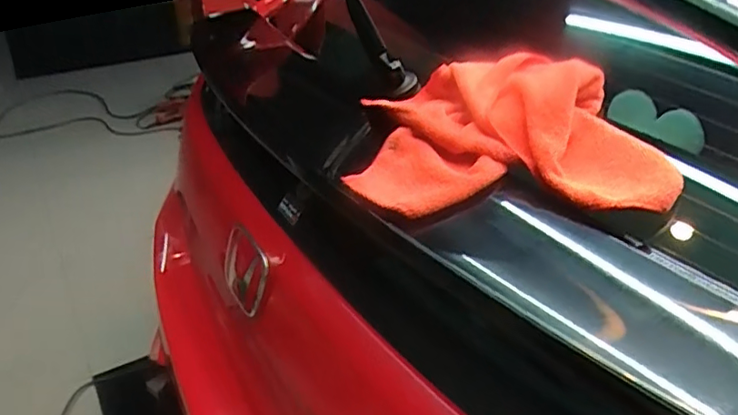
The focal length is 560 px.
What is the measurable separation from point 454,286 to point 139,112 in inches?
77.61

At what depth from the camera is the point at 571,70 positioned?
48.4cm

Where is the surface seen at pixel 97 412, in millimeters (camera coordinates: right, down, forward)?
(-717, 541, 1492)

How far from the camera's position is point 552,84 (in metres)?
0.477

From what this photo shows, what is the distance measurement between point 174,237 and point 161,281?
0.139 m

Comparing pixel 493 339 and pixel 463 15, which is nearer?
pixel 493 339

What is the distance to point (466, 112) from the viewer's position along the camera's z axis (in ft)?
1.648

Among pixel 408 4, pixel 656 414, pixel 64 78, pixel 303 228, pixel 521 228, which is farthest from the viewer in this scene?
pixel 64 78

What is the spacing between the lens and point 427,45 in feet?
3.577

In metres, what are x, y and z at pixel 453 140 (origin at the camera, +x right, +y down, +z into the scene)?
(0.070, -0.055, 0.467)

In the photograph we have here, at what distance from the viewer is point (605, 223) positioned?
42.8cm

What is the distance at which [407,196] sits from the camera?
1.411 feet

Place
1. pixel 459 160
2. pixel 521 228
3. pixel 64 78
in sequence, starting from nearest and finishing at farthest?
pixel 521 228 → pixel 459 160 → pixel 64 78

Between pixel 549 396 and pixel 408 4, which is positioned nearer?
pixel 549 396

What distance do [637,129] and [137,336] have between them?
5.192ft

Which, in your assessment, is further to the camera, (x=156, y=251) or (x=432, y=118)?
(x=156, y=251)

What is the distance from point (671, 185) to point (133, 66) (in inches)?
60.46

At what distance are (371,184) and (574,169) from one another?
0.165 m

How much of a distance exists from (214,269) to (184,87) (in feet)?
3.295

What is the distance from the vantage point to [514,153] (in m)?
0.462

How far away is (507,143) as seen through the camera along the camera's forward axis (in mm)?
465

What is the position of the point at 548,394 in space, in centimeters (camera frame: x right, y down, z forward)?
(17.9, 18.6, 56.3)

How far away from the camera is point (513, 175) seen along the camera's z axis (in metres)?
0.457
